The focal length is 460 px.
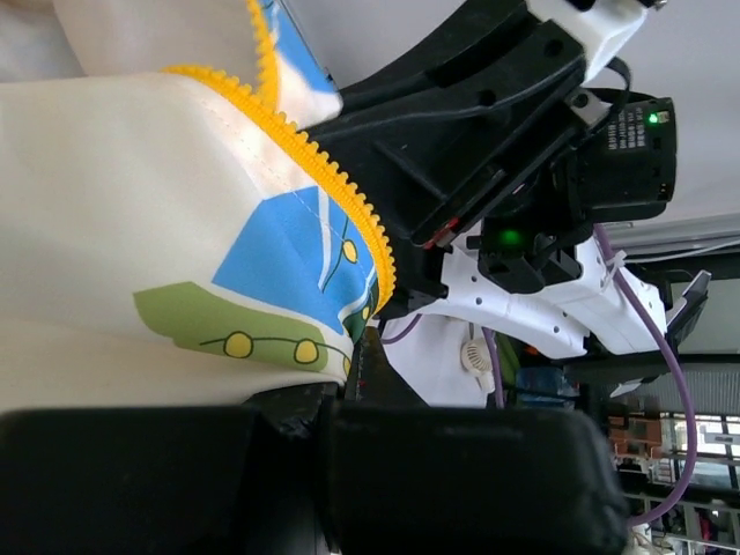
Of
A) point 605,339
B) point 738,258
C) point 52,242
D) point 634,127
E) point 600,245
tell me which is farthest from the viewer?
point 738,258

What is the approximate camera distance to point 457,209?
19.7 centimetres

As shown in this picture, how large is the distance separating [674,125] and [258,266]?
23.4 cm

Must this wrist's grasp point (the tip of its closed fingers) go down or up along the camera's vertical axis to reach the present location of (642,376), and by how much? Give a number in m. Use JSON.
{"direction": "down", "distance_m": 0.080}

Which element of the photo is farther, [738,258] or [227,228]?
[738,258]

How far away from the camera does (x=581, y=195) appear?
260mm

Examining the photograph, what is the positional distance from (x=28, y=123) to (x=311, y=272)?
0.198ft

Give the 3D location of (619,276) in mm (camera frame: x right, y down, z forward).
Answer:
(212, -4, 384)

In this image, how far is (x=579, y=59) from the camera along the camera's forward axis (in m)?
0.170

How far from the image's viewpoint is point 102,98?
0.088 m

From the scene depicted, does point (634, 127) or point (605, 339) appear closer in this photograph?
point (634, 127)

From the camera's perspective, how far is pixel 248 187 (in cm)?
9.6

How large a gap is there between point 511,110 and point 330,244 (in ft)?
0.376

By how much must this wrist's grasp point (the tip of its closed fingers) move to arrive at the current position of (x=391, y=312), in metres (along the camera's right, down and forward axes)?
(0.026, 0.013, 0.278)

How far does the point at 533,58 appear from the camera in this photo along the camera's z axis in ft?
0.563

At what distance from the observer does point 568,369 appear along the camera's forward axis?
0.503 metres

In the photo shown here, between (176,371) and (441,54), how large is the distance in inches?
6.05

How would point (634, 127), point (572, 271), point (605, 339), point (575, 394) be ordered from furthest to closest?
point (575, 394), point (605, 339), point (572, 271), point (634, 127)

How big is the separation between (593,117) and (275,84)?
13.1 centimetres

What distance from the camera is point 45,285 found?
8.8 cm

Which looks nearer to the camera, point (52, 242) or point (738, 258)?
point (52, 242)

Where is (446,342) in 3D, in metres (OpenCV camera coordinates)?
(0.135, 0.108, 0.801)

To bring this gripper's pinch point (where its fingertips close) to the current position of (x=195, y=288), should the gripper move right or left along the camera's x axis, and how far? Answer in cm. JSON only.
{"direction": "left", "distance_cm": 2.9}

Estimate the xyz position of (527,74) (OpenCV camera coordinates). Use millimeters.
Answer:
(60, -78, 170)

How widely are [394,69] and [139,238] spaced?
12.2 centimetres

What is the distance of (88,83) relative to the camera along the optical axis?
0.088 m

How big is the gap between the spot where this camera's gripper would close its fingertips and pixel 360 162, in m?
0.060
